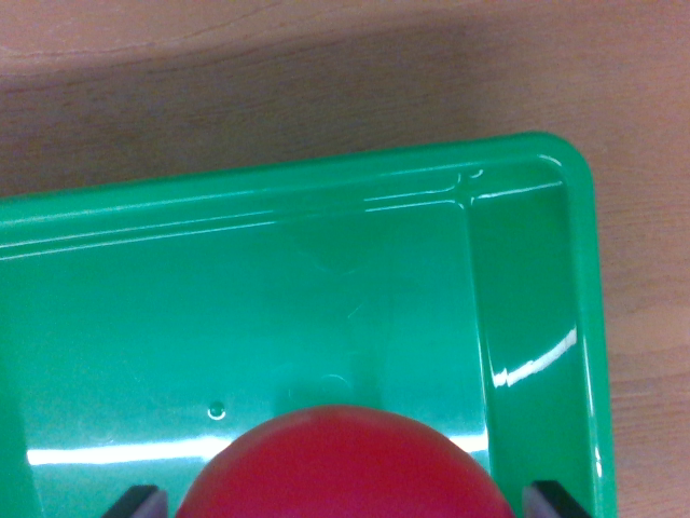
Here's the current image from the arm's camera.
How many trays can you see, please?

One

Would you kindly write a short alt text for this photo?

Rounded red object in a green tray on a wooden surface

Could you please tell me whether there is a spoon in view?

No, there isn't.

Is the green plastic tray at pixel (323, 205) nearer than 600 mm to the camera or not? Answer in JSON.

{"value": true}

Between the round red fruit at pixel (343, 466) and pixel (629, 178), what's the distance (millimetres)? Answer in JSON.

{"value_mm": 347}

how far away is the wooden tabletop at pixel (323, 76) from the green plastic tray at pixel (323, 205)
[millimetres] Answer in JSON.

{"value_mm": 76}

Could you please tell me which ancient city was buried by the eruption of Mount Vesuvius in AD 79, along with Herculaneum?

Pompeii

